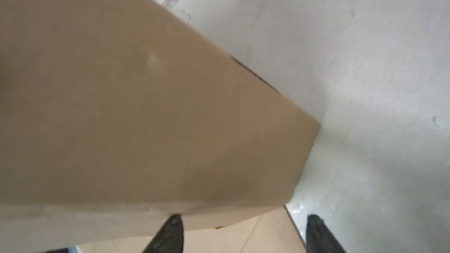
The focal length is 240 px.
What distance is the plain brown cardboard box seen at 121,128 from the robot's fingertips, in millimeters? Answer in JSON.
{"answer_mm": 61}
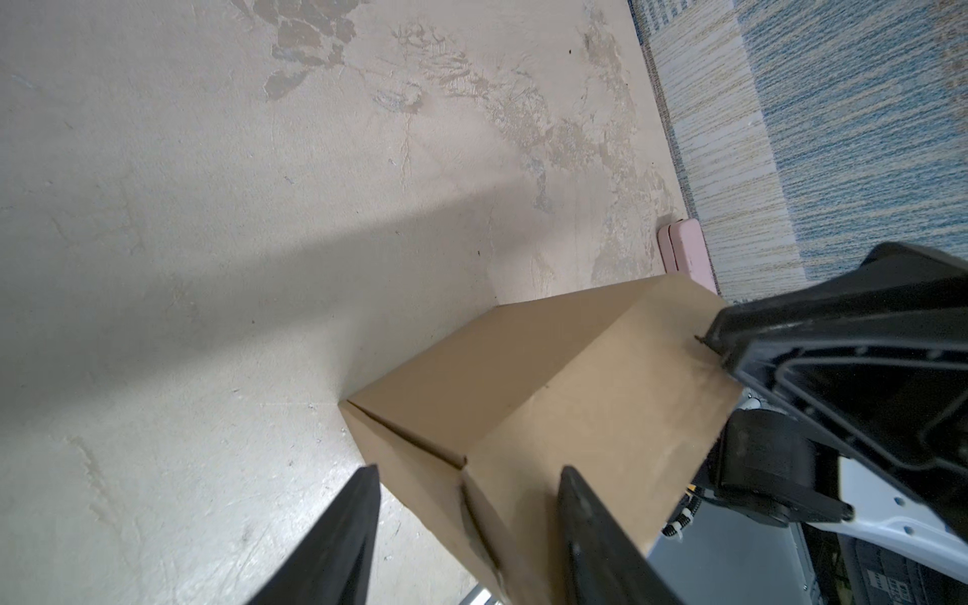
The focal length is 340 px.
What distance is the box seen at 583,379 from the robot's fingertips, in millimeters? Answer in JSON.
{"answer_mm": 55}
